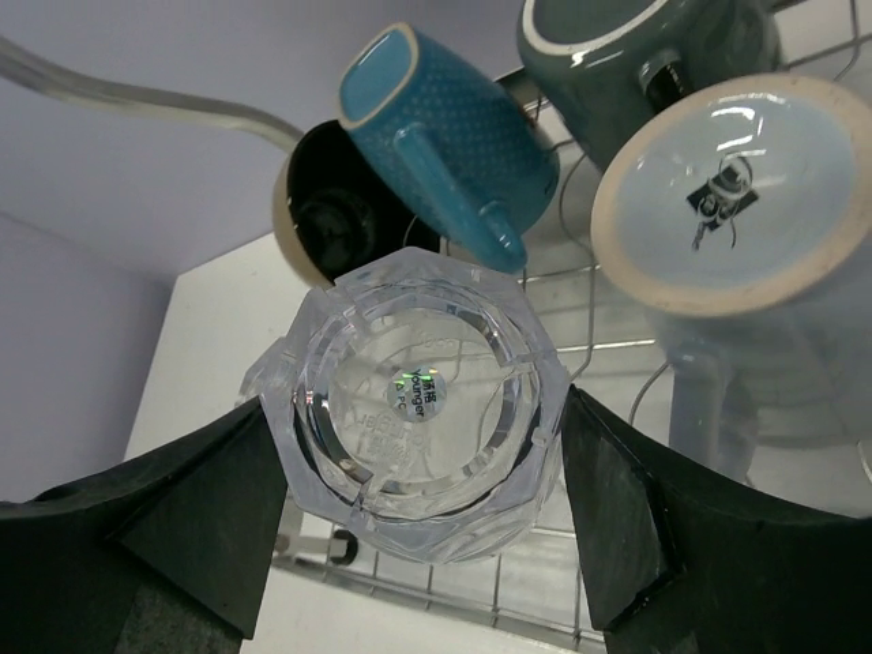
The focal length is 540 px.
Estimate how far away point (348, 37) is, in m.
0.352
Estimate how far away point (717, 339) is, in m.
0.134
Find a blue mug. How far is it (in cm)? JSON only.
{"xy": [438, 128], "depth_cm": 22.9}
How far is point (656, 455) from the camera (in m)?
0.090
